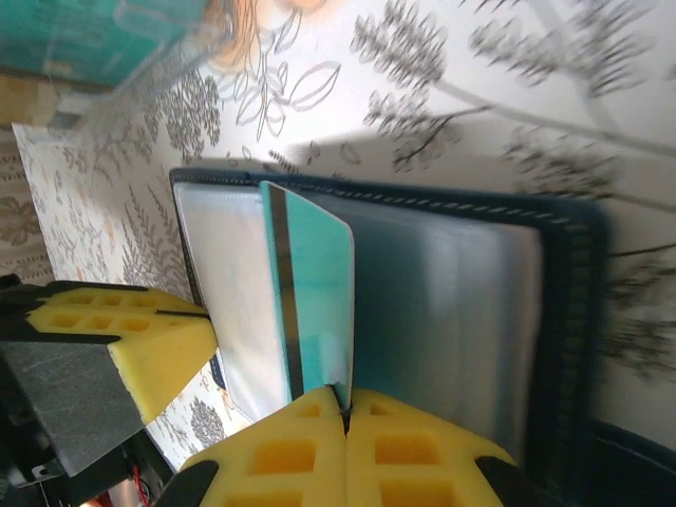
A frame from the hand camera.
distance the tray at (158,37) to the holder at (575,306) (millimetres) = 138
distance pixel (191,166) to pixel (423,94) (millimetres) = 114
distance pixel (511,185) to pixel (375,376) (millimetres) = 55
